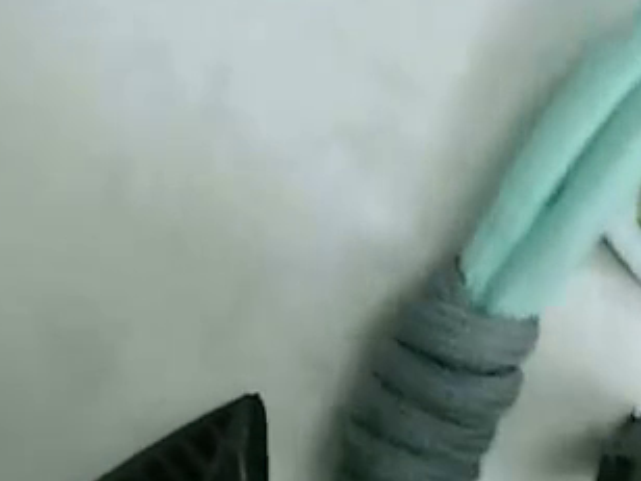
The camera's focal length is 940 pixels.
1. what is distance of pixel (583, 407) to the camera
12 cm
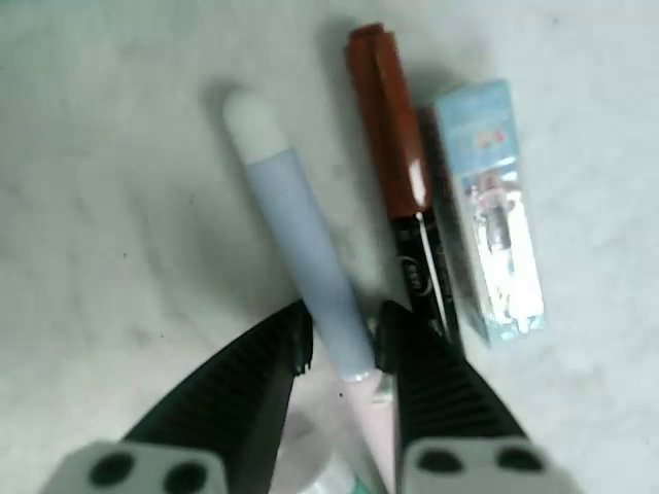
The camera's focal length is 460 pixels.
2. what is distance of the brown pen at (386, 114) to the camera
11 cm
